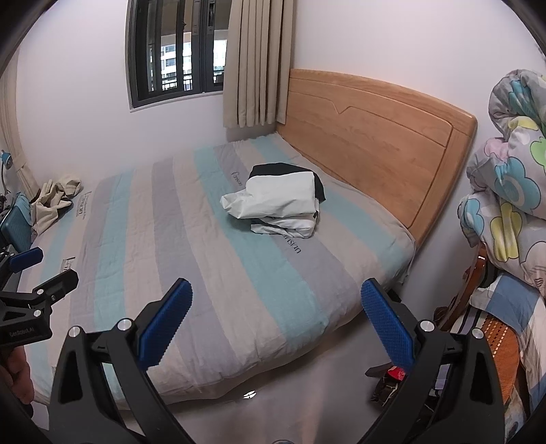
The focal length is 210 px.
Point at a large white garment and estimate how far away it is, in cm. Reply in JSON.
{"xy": [283, 201], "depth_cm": 71.3}
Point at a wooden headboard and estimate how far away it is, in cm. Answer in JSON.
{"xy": [399, 144], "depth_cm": 70.9}
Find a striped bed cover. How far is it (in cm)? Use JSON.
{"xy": [152, 225], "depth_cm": 79.4}
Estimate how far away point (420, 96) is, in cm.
53.9
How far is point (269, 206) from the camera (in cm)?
71.5
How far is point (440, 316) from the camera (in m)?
0.496
